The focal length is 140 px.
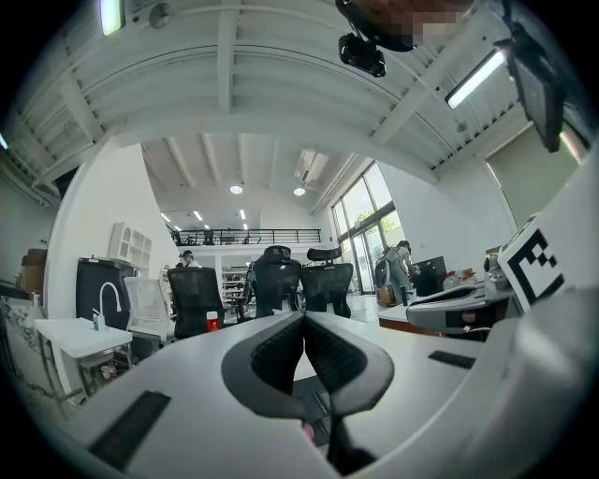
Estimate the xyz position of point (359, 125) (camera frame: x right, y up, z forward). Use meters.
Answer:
(0.765, 1.501, 1.462)

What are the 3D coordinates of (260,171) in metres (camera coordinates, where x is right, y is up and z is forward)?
(-1.712, 2.929, 5.508)

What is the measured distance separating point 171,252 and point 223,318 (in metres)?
4.118

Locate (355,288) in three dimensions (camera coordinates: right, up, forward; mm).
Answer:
(2119, -1886, 5188)

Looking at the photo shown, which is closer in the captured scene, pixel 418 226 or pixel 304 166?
pixel 418 226

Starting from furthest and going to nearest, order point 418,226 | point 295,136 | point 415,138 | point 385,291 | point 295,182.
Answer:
point 295,182, point 385,291, point 418,226, point 415,138, point 295,136

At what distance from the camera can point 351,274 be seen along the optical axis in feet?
4.222

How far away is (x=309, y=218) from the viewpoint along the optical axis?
6975 mm

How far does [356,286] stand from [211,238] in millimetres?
6530

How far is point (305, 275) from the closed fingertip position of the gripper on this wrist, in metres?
1.171

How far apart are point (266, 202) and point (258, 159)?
200.1cm

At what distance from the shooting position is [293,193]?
663.7 centimetres

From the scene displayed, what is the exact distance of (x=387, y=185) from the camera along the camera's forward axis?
3.439m

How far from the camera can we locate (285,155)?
15.774 ft

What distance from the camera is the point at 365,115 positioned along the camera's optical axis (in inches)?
51.81

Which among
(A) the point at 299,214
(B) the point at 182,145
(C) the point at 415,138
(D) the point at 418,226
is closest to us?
(C) the point at 415,138

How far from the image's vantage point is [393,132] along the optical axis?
51.86 inches

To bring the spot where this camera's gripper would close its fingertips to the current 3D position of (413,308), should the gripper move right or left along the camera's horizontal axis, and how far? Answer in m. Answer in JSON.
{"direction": "right", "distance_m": 0.129}

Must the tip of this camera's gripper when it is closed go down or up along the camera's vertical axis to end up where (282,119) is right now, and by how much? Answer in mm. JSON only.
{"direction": "up", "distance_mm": 1349}

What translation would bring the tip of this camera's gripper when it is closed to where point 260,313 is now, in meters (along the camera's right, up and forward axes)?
(-0.348, -0.564, 0.976)

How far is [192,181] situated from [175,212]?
1670 mm

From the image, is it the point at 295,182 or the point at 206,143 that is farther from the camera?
the point at 295,182

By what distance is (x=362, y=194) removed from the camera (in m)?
4.704

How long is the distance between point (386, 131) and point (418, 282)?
99.66 inches

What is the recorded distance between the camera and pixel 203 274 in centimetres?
95.1

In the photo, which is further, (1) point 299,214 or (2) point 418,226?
(1) point 299,214

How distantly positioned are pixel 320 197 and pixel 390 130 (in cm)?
459.0
